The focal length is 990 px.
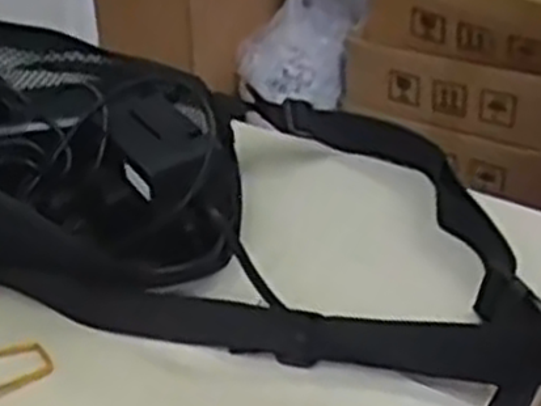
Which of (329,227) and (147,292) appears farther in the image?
(329,227)

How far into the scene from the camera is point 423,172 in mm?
624

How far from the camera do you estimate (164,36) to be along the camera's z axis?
1606 mm

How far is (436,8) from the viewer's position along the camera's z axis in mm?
1499

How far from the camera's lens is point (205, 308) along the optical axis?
0.495m

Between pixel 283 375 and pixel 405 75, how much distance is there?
1204mm

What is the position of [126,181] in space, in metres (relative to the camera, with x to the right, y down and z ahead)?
(-0.075, -0.011, 0.509)

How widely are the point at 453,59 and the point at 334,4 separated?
34.5 cm

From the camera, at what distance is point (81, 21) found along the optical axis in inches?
39.71

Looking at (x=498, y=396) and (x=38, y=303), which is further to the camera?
(x=38, y=303)

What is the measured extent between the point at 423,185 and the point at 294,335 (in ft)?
0.579

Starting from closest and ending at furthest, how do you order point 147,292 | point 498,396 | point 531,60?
point 498,396 → point 147,292 → point 531,60

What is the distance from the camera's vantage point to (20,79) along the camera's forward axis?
0.606 m

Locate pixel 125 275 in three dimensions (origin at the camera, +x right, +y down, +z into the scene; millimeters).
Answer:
(-76, 38, 508)

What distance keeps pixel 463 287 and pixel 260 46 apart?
1230mm

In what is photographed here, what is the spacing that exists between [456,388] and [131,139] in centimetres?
20.2

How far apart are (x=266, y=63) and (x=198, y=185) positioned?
124.7 cm

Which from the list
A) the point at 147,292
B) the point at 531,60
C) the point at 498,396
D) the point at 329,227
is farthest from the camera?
the point at 531,60

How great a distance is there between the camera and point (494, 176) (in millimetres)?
1681

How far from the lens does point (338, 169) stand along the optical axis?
0.624 m

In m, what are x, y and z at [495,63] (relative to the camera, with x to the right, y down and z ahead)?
(0.338, -0.211, 1.542)

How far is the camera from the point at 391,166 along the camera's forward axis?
0.629m

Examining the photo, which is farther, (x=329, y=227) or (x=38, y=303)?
(x=329, y=227)
